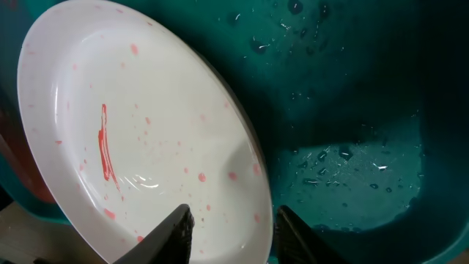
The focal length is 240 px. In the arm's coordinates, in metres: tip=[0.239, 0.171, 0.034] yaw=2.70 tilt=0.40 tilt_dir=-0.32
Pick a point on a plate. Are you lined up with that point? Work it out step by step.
Plate: at (143, 147)
Where the gripper would land: (254, 177)
Offset right in the image ≈ -0.067 m
Offset up in the image ≈ 0.002 m
Image right, in the arm's axes = (cos(yaw), sin(yaw)) = (cos(2.70), sin(2.70)) = (-0.904, 0.427)
Image up, in the arm's axes = (-sin(yaw), cos(yaw)) = (-0.427, -0.904)
Move = offset right * image right + offset up * image up = -0.067 * (-0.904, 0.427) + 0.002 * (-0.427, -0.904) = (0.060, -0.030) m
New position = tip + move = (0.239, 0.171) + (0.060, -0.030) = (0.299, 0.141) m
Distance to move = sqrt(0.060^2 + (-0.030)^2) = 0.067 m
Lined up (within 0.02 m)? 0.067 >= 0.02, so no
